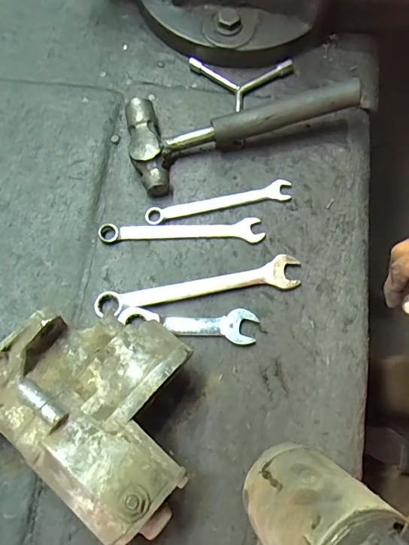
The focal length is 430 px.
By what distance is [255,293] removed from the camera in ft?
1.440

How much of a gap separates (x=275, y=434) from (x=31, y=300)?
26.5 cm

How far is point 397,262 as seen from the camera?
404mm

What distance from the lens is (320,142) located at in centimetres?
48.9

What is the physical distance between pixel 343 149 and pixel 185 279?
0.764 ft

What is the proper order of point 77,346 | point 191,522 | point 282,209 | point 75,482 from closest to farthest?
1. point 75,482
2. point 77,346
3. point 191,522
4. point 282,209

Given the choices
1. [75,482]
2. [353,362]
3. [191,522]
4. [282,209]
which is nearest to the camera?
[75,482]

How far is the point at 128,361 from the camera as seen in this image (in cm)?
32.3

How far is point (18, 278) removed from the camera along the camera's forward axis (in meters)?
0.430

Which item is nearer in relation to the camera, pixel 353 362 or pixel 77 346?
pixel 77 346

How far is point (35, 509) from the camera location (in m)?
0.368

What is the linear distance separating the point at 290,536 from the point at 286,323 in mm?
198

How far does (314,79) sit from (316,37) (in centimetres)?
5.1

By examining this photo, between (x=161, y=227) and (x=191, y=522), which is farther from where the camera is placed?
(x=161, y=227)

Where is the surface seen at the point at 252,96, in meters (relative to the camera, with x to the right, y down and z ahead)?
(0.056, -0.207, 0.508)

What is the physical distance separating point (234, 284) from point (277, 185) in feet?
0.402

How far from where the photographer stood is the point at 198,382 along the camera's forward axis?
40.7cm

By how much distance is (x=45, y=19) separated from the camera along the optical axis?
54.2 cm

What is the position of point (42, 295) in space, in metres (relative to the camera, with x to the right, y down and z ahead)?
(-0.159, 0.023, 0.424)

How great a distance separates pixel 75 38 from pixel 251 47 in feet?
0.717

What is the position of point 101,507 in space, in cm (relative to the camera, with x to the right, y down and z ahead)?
(-7.1, 16.1, 29.6)

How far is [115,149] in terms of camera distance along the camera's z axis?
1.597 feet

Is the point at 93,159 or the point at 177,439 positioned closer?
the point at 177,439
